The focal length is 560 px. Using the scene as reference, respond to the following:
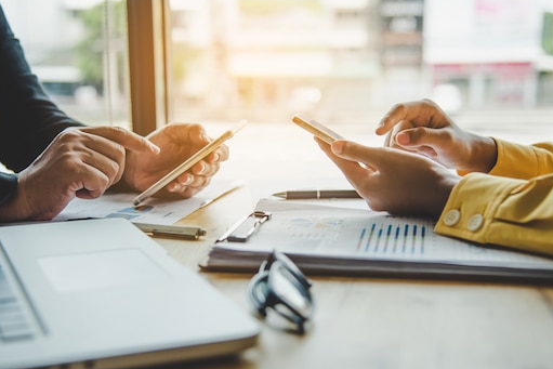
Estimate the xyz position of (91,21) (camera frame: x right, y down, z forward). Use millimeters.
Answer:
(-622, -549, 1901)

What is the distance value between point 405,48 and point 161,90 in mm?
5018

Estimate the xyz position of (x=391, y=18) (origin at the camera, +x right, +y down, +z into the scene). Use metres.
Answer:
(1.30, -1.88, 6.41)

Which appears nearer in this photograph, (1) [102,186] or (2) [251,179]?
(1) [102,186]

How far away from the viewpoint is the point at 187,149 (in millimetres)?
1095

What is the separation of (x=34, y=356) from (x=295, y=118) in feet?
1.85

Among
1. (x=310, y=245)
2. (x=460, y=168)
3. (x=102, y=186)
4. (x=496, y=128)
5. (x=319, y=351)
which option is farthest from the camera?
(x=496, y=128)

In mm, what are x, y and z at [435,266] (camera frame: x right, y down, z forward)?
(166, 86, 583)

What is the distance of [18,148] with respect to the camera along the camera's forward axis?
48.4 inches

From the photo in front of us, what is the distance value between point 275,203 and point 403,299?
0.38 meters

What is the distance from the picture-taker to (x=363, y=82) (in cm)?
658

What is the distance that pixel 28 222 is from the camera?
81 centimetres

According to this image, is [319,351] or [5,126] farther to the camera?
[5,126]

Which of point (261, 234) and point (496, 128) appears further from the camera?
point (496, 128)

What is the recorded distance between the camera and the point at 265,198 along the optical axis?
3.03 ft

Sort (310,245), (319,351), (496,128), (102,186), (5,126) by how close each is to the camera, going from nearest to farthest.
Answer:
(319,351)
(310,245)
(102,186)
(5,126)
(496,128)

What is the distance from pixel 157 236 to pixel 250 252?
22 centimetres

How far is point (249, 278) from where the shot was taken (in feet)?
1.94

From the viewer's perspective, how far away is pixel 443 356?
0.40 metres

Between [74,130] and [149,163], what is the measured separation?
22 cm

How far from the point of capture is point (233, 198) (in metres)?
1.07

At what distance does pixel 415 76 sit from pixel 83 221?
224 inches

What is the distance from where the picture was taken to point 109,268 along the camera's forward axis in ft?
1.80
